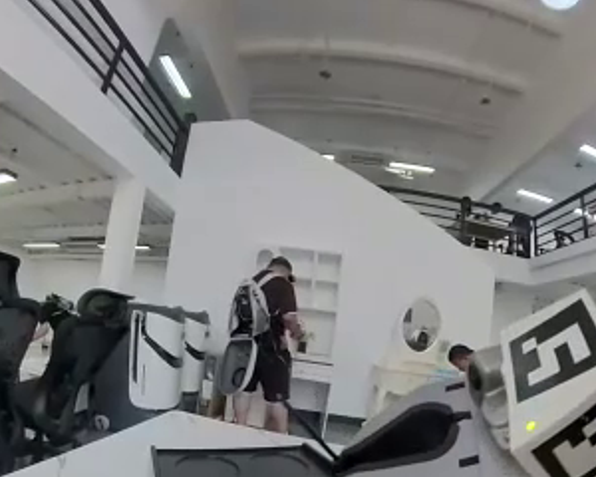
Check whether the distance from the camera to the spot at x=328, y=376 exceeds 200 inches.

no

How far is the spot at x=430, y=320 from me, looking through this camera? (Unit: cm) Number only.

316.9

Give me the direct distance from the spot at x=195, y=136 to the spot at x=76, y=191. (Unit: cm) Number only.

163.7

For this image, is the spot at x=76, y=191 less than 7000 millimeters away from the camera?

yes

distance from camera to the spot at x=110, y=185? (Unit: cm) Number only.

321.3

